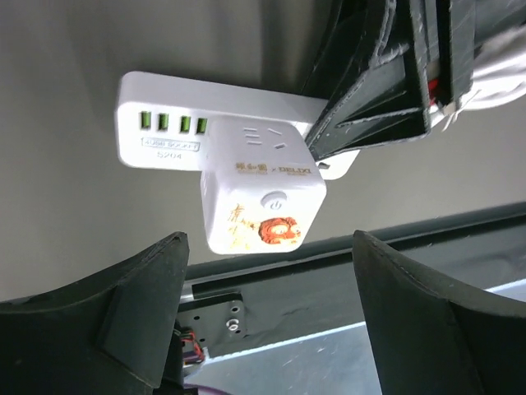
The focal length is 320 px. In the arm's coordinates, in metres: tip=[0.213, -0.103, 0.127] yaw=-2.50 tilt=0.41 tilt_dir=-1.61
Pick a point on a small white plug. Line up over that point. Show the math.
Small white plug: at (264, 189)
Where the gripper would land: (259, 216)
Error right in the image ~ 0.003 m
Error up in the image ~ 0.015 m
Image right, in the arm's axes = (cos(yaw), sin(yaw)) = (cos(-2.50), sin(-2.50)) = (-0.801, -0.598)
Image up, in the arm's axes = (-sin(yaw), cos(yaw)) = (0.598, -0.801)
Move = error right * image right + error up * image up = 0.003 * (-0.801, -0.598) + 0.015 * (0.598, -0.801) = (0.007, -0.014) m
Target = tip + move = (0.213, -0.103) + (0.007, -0.014) = (0.220, -0.117) m
Length of the move = sqrt(0.007**2 + (-0.014)**2) = 0.016 m
Already lined up (within 0.02 m)? 0.016 < 0.02, so yes
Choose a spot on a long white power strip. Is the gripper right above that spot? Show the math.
Long white power strip: at (165, 113)
Where the gripper would land: (259, 216)
Error right in the image ~ -0.041 m
Error up in the image ~ 0.041 m
Image right, in the arm's axes = (cos(yaw), sin(yaw)) = (cos(-2.50), sin(-2.50)) = (-0.801, -0.598)
Image up, in the arm's axes = (-sin(yaw), cos(yaw)) = (0.598, -0.801)
Move = error right * image right + error up * image up = -0.041 * (-0.801, -0.598) + 0.041 * (0.598, -0.801) = (0.057, -0.008) m
Target = tip + move = (0.213, -0.103) + (0.057, -0.008) = (0.270, -0.111) m
Length of the move = sqrt(0.057**2 + (-0.008)**2) = 0.058 m
Lined up (within 0.02 m)? 0.058 >= 0.02, so no
